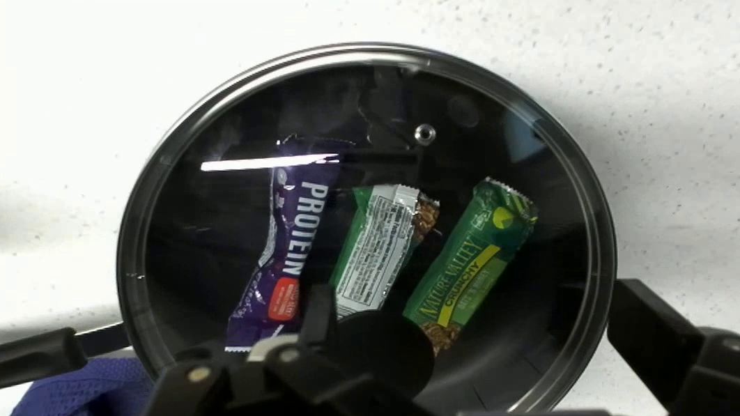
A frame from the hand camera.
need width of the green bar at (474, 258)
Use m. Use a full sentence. A gripper closing on the green bar at (474, 258) needs an opening of about 0.040 meters.
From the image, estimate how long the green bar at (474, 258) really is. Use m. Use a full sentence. Taking its longest dimension, the green bar at (474, 258) measures about 0.104 meters.
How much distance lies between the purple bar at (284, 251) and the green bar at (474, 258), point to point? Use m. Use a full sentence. As the crow flies, the purple bar at (284, 251) to the green bar at (474, 258) is 0.118 meters.
